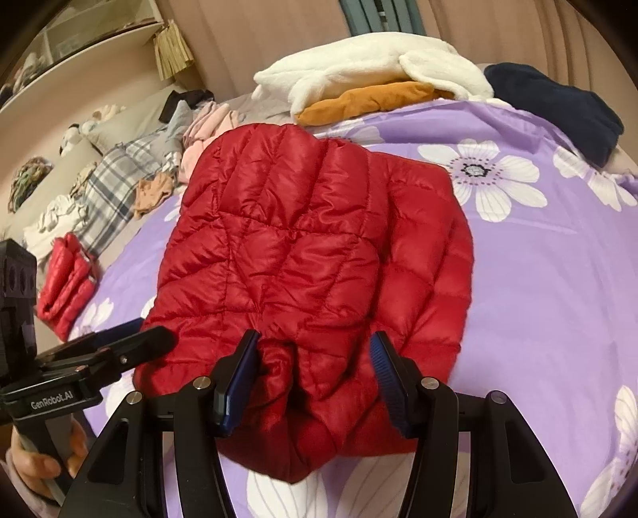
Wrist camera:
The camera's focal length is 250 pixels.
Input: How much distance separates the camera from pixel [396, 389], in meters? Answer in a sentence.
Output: Pixel [396, 389] sits 0.076 meters from the camera.
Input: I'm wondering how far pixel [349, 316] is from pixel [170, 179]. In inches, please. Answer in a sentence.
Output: Taking depth into account, pixel [170, 179] and pixel [349, 316] are 28.3 inches apart.
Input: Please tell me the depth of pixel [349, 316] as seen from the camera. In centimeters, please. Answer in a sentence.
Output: Measured from the camera, pixel [349, 316] is 11.3 centimeters away.
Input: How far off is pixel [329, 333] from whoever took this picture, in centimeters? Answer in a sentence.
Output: Pixel [329, 333] is at a depth of 10.8 centimeters.
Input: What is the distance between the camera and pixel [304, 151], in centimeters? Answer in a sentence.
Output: Pixel [304, 151] is at a depth of 13.9 centimeters.
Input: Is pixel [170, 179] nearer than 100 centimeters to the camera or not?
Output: yes
